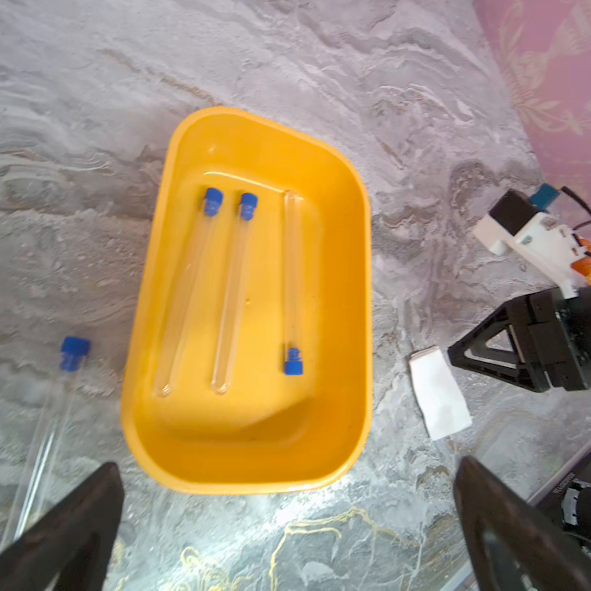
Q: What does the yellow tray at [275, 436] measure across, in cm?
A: 16.3 centimeters
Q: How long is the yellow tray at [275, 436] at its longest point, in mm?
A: 243 millimeters
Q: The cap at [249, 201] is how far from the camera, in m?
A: 0.298 meters
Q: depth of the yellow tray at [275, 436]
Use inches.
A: 10.6 inches
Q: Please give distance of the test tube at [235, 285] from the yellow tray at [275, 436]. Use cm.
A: 11.9 centimeters
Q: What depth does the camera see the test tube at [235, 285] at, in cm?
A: 28.5 centimeters
